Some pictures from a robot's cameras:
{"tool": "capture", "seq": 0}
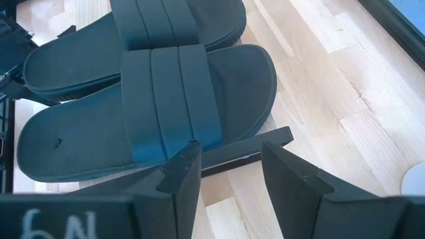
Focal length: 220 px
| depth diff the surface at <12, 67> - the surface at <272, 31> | -131 millimeters |
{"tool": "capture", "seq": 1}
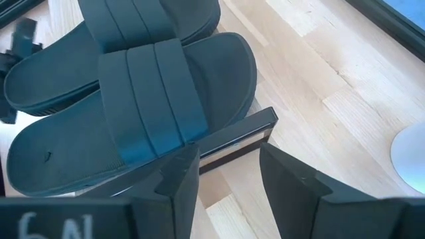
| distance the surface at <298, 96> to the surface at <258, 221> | 197 millimeters |
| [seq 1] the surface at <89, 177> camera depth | 179 millimeters |
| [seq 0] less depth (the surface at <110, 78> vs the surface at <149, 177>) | the surface at <149, 177> |
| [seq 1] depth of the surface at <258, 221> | 299 millimeters |
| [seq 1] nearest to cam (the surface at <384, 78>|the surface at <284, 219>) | the surface at <284, 219> |
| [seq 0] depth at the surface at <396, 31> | 352 millimeters |
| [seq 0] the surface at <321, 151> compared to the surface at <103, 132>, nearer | the surface at <103, 132> |
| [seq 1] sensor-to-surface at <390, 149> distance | 292 millimeters |
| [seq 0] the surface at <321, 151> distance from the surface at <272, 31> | 235 millimeters |
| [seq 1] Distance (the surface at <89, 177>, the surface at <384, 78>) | 405 millimeters |
